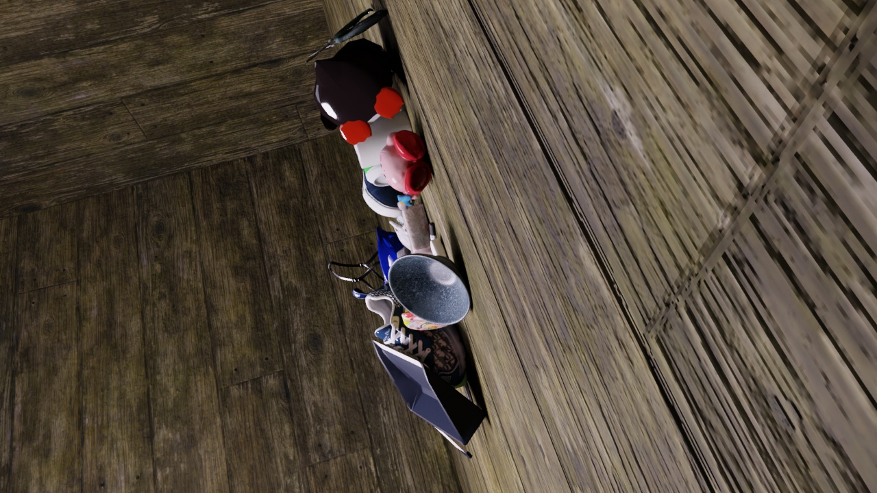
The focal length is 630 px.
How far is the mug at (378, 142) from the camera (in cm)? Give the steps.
Opposite edges: (405, 110), (358, 161)
Actual size across the view ~ 11.9 cm
Apparent size = sqrt((405 - 358)**2 + (161 - 110)**2) = 69 px
Distance from the camera = focal length * actual size / apparent size = 630 * 11.9 / 69 = 108.7 cm
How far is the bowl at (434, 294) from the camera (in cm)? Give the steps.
Opposite edges: (390, 289), (468, 290)
Actual size across the view ~ 11.8 cm
Apparent size = sqrt((468 - 390)**2 + (290 - 289)**2) = 78 px
Distance from the camera = focal length * actual size / apparent size = 630 * 11.8 / 78 = 95.3 cm
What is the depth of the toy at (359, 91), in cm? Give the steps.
Opposite edges: (357, 39), (357, 143)
Actual size across the view ~ 17.0 cm
Apparent size = 143 - 39 = 104 px
Distance from the camera = focal length * actual size / apparent size = 630 * 17.0 / 104 = 103.0 cm
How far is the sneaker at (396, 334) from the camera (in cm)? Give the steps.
Opposite edges: (353, 294), (465, 364)
Actual size across the view ~ 25.6 cm
Apparent size = sqrt((465 - 353)**2 + (364 - 294)**2) = 132 px
Distance from the camera = focal length * actual size / apparent size = 630 * 25.6 / 132 = 122.2 cm
